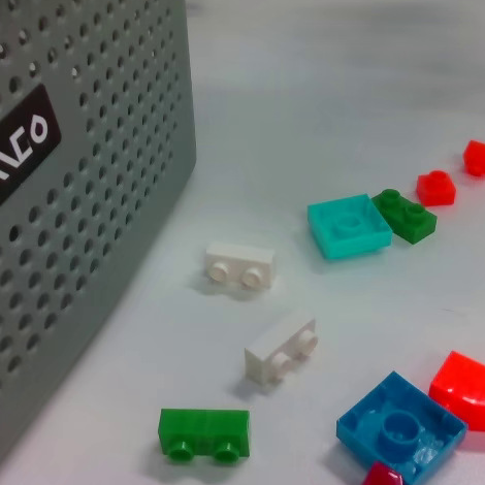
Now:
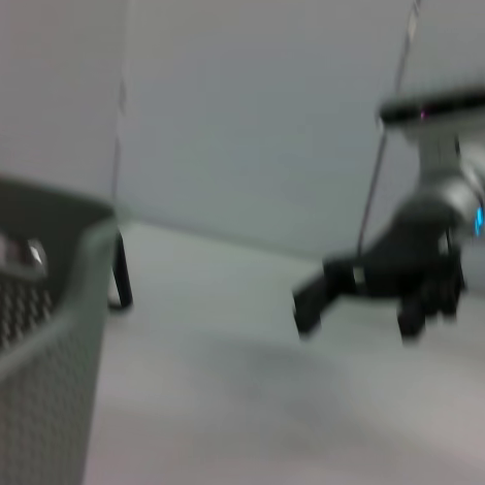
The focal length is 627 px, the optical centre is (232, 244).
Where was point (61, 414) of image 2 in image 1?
[147, 43]
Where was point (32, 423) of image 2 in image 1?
[112, 41]
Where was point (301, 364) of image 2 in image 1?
[424, 14]
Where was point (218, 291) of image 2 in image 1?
out of view
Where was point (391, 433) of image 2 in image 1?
out of view
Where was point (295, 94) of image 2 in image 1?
out of view
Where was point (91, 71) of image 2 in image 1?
out of view
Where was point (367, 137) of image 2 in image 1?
out of view
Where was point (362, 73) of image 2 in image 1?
out of view
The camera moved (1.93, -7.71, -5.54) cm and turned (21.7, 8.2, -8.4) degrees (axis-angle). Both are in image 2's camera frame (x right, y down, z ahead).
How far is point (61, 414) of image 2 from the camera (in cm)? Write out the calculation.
In image 1: (147, 43)
Lens distortion: small
Corrected for the turn = (147, 43) rotated by (-21.7, -8.2, 8.4) degrees = (72, 268)
Parallax in y = 268 − 414 = -146 px
Pixels from centre = 268 − 244 = 24 px
Depth = (focal length × move down − pixels from centre × move ahead) ÷ parallax = (627 × (-7.71) − 24 × (-5.54)) ÷ (-146) = (-4834.17 − (-132.96)) ÷ (-146) = -4701.21 ÷ (-146) = 32.2 cm
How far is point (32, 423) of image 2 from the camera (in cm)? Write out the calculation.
In image 1: (112, 41)
Lens distortion: small
Corrected for the turn = (112, 41) rotated by (-21.7, -8.2, 8.4) degrees = (38, 261)
Parallax in y = 261 − 423 = -162 px
Pixels from centre = 261 − 244 = 17 px
Depth = (focal length × move down − pixels from centre × move ahead) ÷ parallax = (627 × (-7.71) − 17 × (-5.54)) ÷ (-162) = (-4834.17 − (-94.18)) ÷ (-162) = -4739.99 ÷ (-162) = 29.3 cm
